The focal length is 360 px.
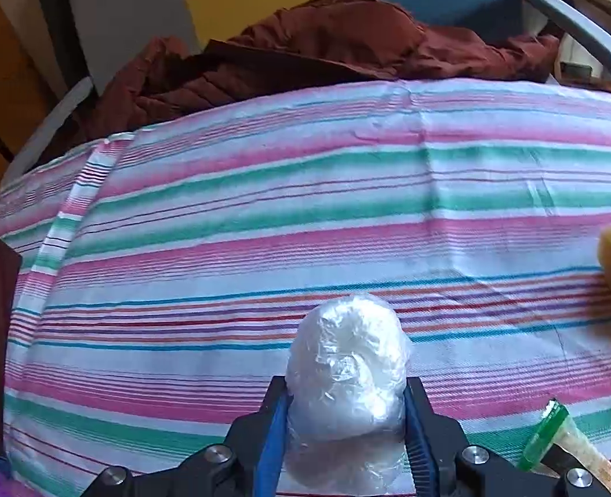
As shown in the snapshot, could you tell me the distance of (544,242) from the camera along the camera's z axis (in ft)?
0.56

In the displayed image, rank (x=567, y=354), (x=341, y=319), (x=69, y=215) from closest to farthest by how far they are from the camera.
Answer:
(x=341, y=319) → (x=567, y=354) → (x=69, y=215)

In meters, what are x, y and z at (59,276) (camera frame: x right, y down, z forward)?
(-0.215, 0.017, 0.256)

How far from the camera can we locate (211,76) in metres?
0.41

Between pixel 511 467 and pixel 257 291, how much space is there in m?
0.15

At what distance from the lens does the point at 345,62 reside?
0.37 metres

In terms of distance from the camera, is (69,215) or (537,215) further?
(69,215)

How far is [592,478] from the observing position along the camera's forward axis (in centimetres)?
4.9

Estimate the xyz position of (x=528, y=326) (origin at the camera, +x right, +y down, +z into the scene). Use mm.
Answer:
(108, 36, 145)

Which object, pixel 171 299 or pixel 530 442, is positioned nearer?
pixel 530 442

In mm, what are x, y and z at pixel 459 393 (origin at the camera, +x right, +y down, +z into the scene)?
(67, 63, 137)

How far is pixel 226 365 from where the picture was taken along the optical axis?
17.4 cm

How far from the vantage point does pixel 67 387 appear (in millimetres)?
188

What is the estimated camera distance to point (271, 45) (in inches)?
15.53

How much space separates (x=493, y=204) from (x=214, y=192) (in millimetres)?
190

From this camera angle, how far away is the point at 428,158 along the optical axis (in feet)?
0.74

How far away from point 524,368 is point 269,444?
12.3 centimetres

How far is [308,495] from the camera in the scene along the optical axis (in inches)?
4.98

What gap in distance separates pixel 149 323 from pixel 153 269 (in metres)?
0.04

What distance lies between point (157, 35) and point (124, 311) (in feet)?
2.75

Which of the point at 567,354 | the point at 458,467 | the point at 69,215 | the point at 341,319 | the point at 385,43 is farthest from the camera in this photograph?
the point at 385,43

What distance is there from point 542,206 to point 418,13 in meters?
0.67

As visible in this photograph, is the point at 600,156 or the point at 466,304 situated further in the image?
the point at 600,156
